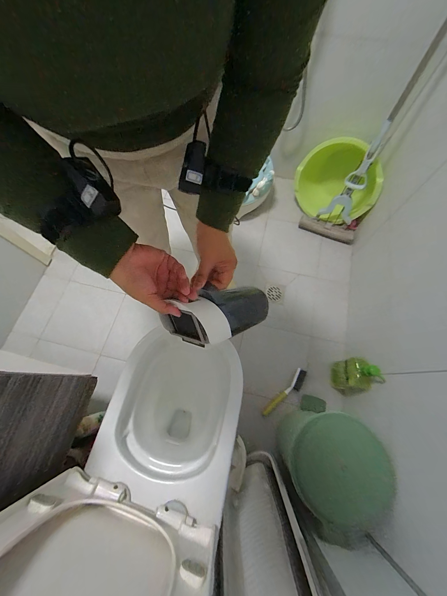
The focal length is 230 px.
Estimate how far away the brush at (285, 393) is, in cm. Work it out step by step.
Edges: (306, 371), (266, 416)
True size across the view ≈ 25.2 cm
Apparent size = √((306 − 266)² + (416 − 371)²) = 60 px
Depth = focal length × true size / apparent size = 230 × 25.2 / 60 = 96.6 cm
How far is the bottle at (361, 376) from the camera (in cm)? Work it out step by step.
Edges: (330, 379), (385, 379)
True size across the view ≈ 20.5 cm
Apparent size = 385 − 330 = 55 px
Depth = focal length × true size / apparent size = 230 × 20.5 / 55 = 85.7 cm
